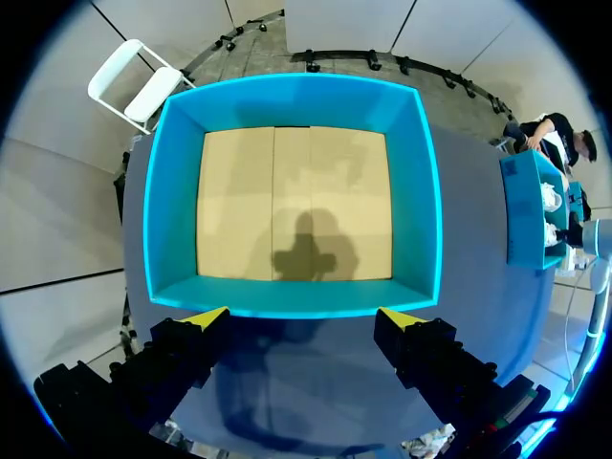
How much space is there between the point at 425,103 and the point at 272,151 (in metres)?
1.57

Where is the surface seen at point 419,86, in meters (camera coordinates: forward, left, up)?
(1.142, -0.959, 1.232)

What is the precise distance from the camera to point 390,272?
0.34 meters

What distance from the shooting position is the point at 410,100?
218 mm

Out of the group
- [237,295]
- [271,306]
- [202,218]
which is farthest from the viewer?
[202,218]

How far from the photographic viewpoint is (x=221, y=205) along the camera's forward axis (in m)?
0.34

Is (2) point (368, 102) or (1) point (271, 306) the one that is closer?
(1) point (271, 306)

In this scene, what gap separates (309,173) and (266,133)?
11.4 cm

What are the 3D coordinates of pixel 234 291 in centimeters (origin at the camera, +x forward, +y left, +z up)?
(26.9, 9.9, -8.1)

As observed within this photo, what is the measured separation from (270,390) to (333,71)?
177.6 cm

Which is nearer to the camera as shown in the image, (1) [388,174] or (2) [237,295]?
(2) [237,295]

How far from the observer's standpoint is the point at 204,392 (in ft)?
1.12

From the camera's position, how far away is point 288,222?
33.9 cm

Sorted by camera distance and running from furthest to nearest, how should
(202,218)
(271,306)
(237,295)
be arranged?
1. (202,218)
2. (237,295)
3. (271,306)

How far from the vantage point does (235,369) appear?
1.119 feet

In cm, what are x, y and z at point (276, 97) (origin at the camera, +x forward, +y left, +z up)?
(24.9, 4.1, 20.3)

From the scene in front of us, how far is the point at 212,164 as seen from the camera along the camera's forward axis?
33.6 cm

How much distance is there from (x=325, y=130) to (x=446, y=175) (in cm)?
27.4

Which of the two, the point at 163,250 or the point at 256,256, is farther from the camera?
the point at 256,256

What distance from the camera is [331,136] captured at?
33.8 centimetres

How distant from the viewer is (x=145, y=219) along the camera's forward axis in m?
0.20

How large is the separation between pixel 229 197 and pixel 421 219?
30.8cm

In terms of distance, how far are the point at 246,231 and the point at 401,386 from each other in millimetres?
501
